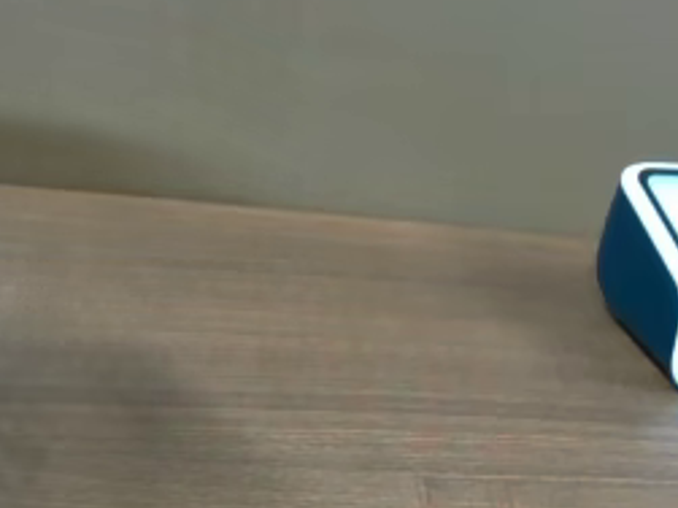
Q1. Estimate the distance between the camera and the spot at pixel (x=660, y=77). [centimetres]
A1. Around 59.7 cm.

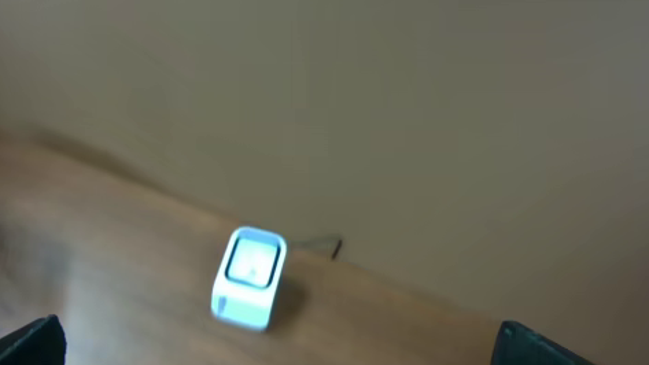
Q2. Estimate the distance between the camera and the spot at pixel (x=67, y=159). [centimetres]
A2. Around 87.8 cm.

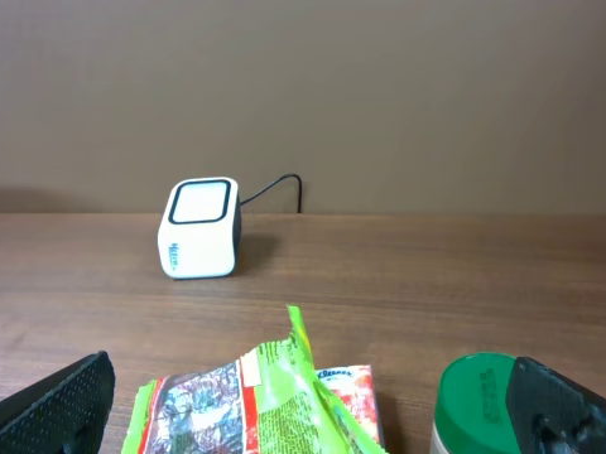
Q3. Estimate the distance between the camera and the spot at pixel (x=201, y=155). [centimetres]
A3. Around 63.6 cm.

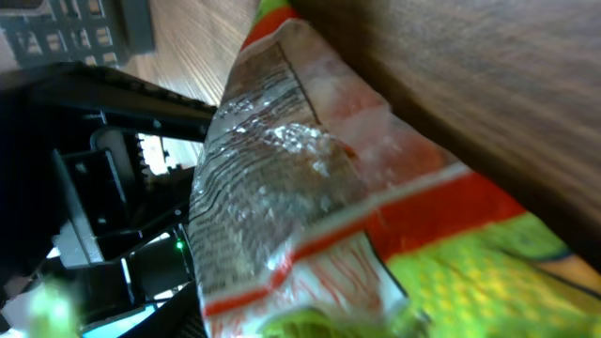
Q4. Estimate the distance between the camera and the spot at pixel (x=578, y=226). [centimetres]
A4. Around 4.6 cm.

